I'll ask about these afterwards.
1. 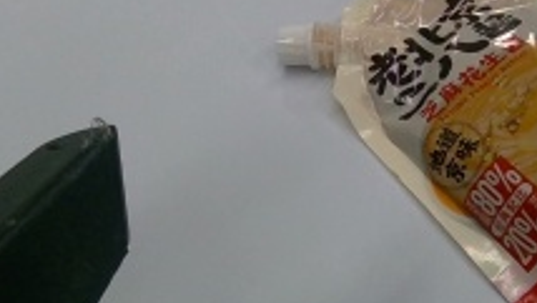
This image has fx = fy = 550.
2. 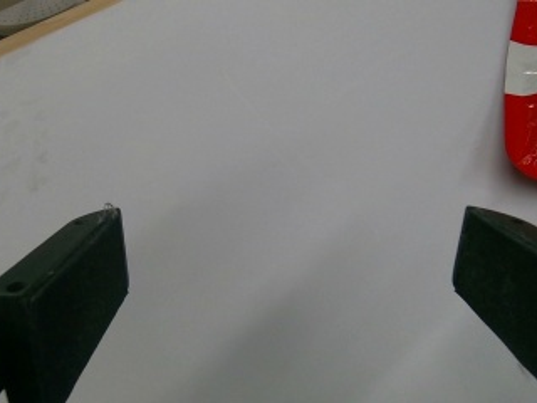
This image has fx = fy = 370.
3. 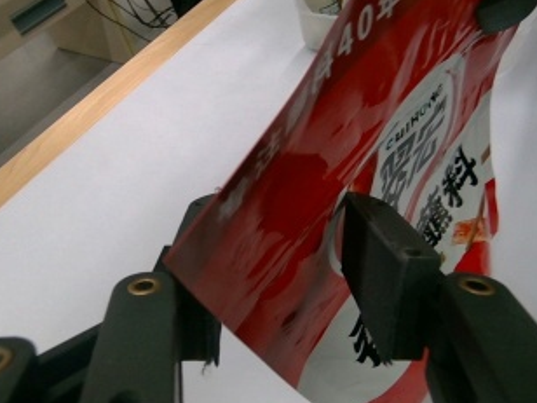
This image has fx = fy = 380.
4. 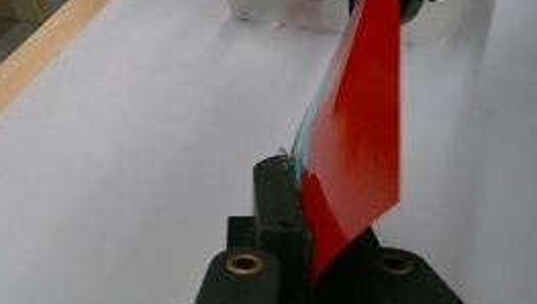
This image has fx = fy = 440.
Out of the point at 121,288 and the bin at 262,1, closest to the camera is the point at 121,288.
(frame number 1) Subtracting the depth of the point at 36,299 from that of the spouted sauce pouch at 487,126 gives 11 cm.
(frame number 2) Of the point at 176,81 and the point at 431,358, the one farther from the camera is the point at 176,81.
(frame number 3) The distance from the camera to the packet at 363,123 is 10 cm.
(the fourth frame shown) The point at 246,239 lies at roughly 10 cm from the camera.
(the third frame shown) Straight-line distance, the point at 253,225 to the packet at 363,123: 5 cm.
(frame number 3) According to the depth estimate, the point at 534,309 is 24 cm from the camera.
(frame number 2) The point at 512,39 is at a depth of 24 cm.
